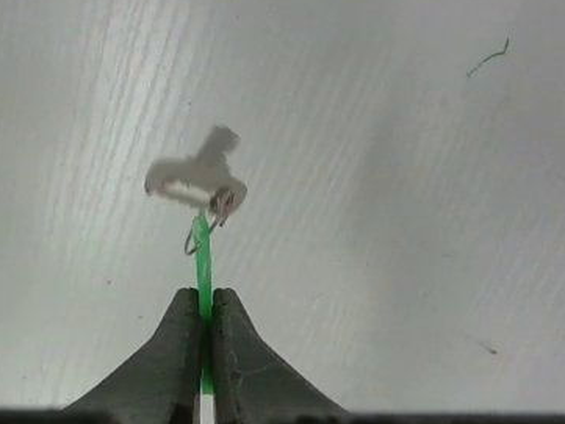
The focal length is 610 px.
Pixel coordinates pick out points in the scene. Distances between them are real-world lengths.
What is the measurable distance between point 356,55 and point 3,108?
14.2 cm

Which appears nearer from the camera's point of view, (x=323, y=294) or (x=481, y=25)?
(x=481, y=25)

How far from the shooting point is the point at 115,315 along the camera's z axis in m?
0.27

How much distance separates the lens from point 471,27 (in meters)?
0.21

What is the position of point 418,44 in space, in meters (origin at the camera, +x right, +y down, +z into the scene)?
(0.046, -0.058, 0.219)

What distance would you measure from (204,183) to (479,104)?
0.10 meters

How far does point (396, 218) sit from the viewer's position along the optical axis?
0.24 meters

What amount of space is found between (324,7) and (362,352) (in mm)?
137

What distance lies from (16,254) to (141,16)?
0.12 meters

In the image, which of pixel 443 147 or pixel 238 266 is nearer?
pixel 443 147

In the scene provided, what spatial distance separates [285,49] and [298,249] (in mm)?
77

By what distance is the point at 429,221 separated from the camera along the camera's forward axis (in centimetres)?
23.7

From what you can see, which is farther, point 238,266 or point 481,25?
point 238,266

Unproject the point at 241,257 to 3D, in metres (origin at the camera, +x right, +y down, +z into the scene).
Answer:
(-0.017, 0.019, 0.250)

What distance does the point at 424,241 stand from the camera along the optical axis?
0.786ft

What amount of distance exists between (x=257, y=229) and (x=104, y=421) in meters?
0.21

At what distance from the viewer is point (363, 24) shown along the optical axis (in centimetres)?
21.9

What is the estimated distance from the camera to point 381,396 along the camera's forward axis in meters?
0.26

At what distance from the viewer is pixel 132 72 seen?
23.2 centimetres

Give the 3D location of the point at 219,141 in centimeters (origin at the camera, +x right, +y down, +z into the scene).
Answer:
(-2.5, -2.7, 23.6)

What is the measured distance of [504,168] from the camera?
0.23 metres
